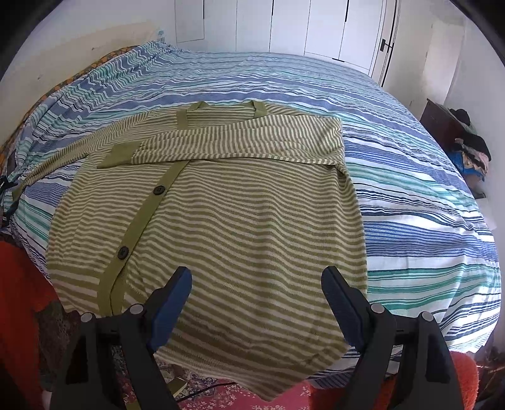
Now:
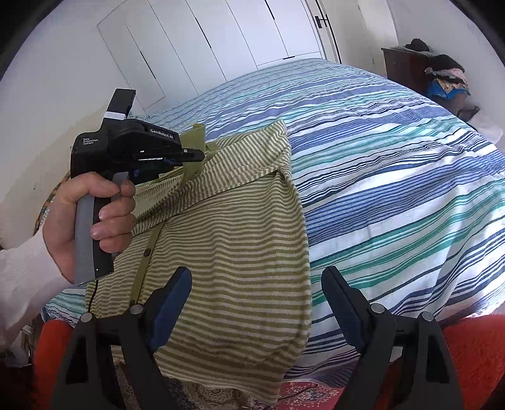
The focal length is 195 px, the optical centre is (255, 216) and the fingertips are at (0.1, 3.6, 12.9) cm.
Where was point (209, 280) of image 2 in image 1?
[255, 257]
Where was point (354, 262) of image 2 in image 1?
[394, 284]
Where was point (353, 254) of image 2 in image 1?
[394, 277]
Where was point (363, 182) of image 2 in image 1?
[406, 217]
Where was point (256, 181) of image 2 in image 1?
[310, 165]
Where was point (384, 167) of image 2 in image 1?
[421, 212]
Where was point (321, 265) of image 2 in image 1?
[370, 277]
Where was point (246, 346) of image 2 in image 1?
[290, 345]
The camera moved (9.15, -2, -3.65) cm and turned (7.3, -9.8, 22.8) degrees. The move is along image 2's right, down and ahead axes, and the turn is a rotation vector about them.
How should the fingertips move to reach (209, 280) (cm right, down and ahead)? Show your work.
Same point in image 1: (255, 257)
Lens distortion: small
Without the rotation = (255, 257) rotated by (-7.3, 9.8, -22.8) degrees = (310, 274)
Disparity in x = 310 - 209 = 101 px
Pixels from centre = 310 - 255 = 55 px
Depth = (focal length * move right - pixels from centre * move ahead) / disparity = (195 * 9.15 - 55 * (-3.65)) / 101 = (1784.25 - (-200.75)) / 101 = 1985 / 101 = 19.7 cm
Right of the camera ≈ -4.8 cm
Down from the camera ≈ 6.8 cm
Offset = (right, down, depth) - fingertips = (-4.8, 6.8, 19.7) - (0.1, 3.6, 12.9) = (-4.9, 3.2, 6.8) cm
If I closed now, would that point be between the fingertips? no
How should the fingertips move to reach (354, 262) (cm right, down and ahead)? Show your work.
Same point in image 1: (394, 284)
Lens distortion: too large to triangulate
Depth by eye ≈ 14.9 cm
Right of the camera ≈ 8.6 cm
Down from the camera ≈ 4.0 cm
Offset = (right, down, depth) - fingertips = (8.6, 4.0, 14.9) - (0.1, 3.6, 12.9) = (8.5, 0.4, 2.0) cm
If I closed now, would that point be between the fingertips? no
